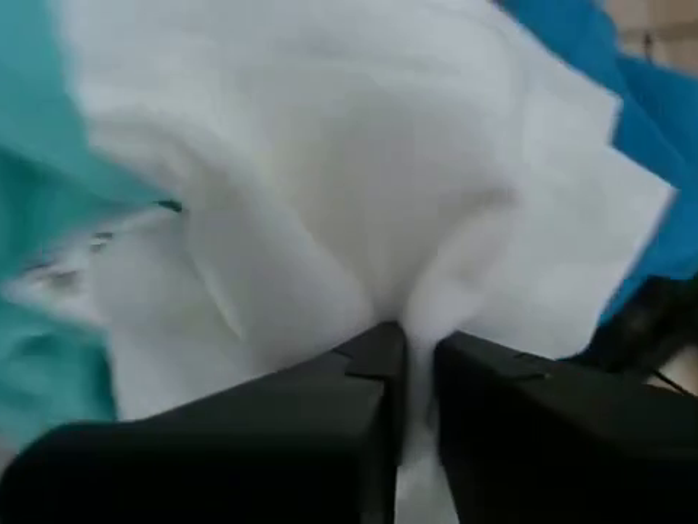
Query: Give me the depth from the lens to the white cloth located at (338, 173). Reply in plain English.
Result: The estimated depth of the white cloth located at (338, 173) from the camera is 4.2 inches.
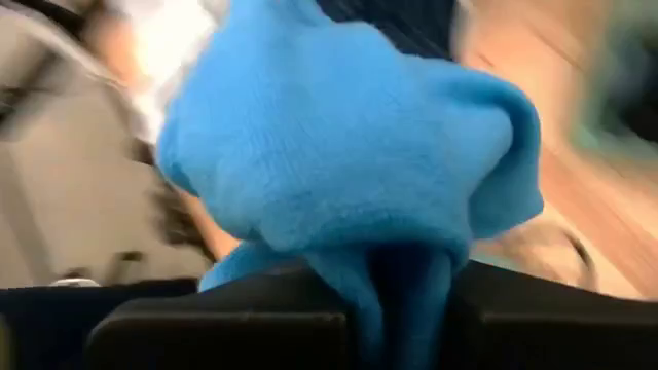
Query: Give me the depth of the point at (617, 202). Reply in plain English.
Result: The estimated depth of the point at (617, 202) from the camera is 12.8 inches.
